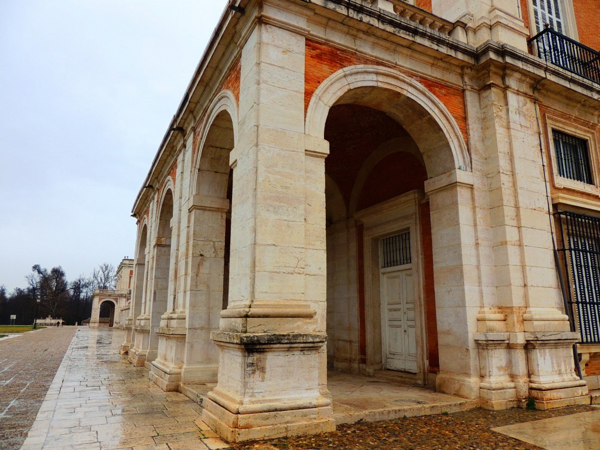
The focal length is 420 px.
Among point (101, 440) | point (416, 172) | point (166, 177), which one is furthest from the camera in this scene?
point (166, 177)

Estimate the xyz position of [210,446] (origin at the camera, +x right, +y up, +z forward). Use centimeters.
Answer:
(-89, -220, 421)

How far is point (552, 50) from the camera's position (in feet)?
29.0

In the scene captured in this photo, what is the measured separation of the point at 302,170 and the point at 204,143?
11.1 ft

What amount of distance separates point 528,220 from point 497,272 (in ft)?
3.38

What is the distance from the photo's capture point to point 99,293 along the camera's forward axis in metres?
51.4

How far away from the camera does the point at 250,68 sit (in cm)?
578

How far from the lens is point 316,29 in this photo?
6215 millimetres

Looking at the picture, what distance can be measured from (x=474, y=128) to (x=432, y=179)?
3.74 feet

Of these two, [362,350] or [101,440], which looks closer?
[101,440]

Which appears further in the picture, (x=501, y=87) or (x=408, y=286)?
(x=408, y=286)

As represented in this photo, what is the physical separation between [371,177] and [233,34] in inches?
182

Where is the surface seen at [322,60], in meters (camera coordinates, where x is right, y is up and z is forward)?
(0.33, 2.39, 6.19)

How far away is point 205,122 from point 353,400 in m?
5.63

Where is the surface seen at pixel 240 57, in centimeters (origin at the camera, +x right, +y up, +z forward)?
(-91, 255, 647)

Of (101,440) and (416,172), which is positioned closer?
(101,440)

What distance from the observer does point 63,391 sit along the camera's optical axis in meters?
7.35

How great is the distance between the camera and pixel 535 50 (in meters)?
8.54

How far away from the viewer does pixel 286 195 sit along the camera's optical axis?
5340mm

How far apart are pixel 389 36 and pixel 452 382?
5434mm

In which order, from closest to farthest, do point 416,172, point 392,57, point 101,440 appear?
1. point 101,440
2. point 392,57
3. point 416,172

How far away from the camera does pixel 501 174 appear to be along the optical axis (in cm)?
694

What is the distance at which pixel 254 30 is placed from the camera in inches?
230
